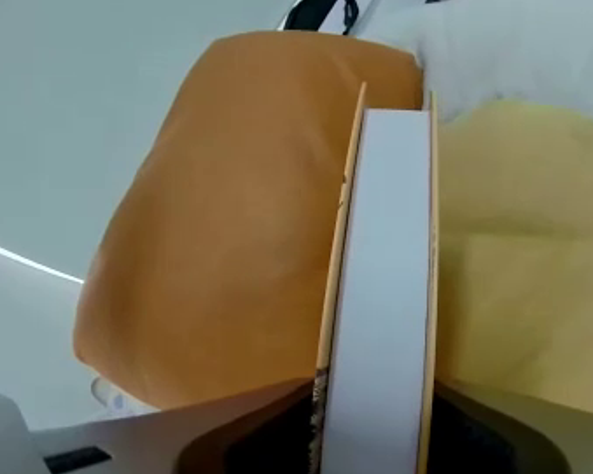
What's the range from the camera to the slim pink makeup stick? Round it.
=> I can't tell, because I don't see any slim pink makeup stick.
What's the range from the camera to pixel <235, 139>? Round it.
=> 27 centimeters.
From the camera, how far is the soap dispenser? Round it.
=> I'd need a view that shows the soap dispenser, and this one doesn't.
